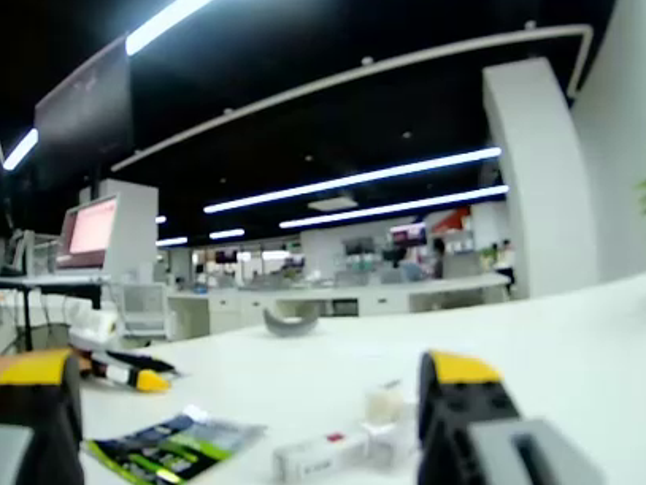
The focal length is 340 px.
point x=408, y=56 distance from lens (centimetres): 248.3
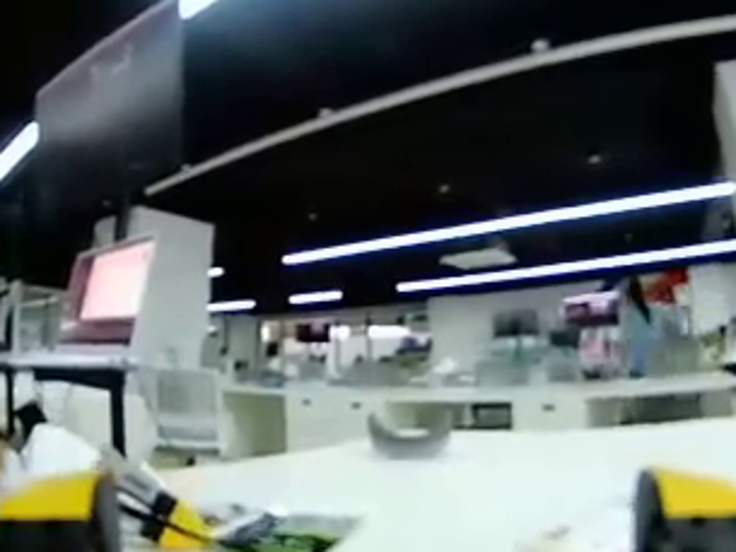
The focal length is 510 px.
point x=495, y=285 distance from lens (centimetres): 550.4
